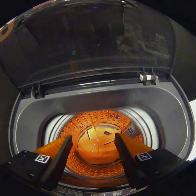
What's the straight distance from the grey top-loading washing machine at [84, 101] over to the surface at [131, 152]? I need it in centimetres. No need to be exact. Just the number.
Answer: 13
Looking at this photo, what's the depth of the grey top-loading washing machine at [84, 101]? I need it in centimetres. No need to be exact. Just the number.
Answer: 17
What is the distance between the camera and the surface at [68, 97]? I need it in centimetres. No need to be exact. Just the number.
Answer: 15
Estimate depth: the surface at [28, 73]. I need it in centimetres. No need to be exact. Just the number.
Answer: 12
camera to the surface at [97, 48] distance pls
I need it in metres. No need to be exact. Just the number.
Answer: 0.12
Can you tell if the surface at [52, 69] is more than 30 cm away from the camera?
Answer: no
